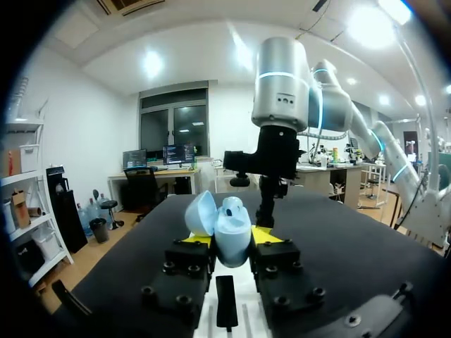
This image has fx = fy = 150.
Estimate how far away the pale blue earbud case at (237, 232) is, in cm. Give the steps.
Actual size ≈ 2.4 cm
Opposite edges: (214, 232), (251, 232)
Apparent size = 251 - 214 = 37 px
Depth = focal length × actual size / apparent size = 150 × 2.4 / 37 = 9.7 cm
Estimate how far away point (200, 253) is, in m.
0.070
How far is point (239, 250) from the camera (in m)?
0.089
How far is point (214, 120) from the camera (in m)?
2.736
